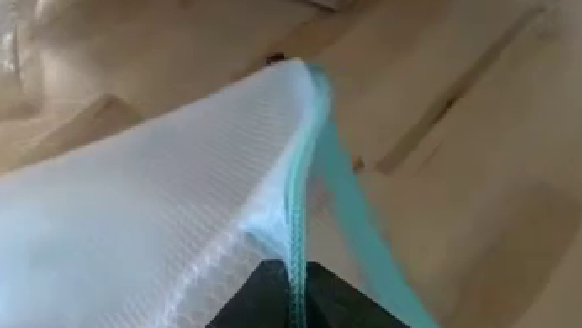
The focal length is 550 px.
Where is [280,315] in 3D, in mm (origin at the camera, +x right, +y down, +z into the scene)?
(-2, 22, 79)

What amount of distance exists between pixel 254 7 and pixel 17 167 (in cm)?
19.5

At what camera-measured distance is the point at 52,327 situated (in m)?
0.234

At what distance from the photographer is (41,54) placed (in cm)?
36.5

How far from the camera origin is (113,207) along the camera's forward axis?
0.258 metres

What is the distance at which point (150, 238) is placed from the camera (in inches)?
9.45

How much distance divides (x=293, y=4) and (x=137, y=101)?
134 millimetres

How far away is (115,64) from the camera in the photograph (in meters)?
0.359

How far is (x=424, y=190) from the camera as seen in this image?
29.9cm

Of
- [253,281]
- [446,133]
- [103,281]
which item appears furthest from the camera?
[446,133]

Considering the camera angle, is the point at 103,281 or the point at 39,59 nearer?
the point at 103,281

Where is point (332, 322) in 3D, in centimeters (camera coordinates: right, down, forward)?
(0.6, 2.2, 7.6)

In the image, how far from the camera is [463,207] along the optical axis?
0.293 m

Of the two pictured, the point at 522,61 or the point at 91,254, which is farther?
the point at 522,61

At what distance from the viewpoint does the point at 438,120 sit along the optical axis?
32.8 cm

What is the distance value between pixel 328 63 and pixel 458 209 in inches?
4.95

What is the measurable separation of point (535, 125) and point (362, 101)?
0.098m
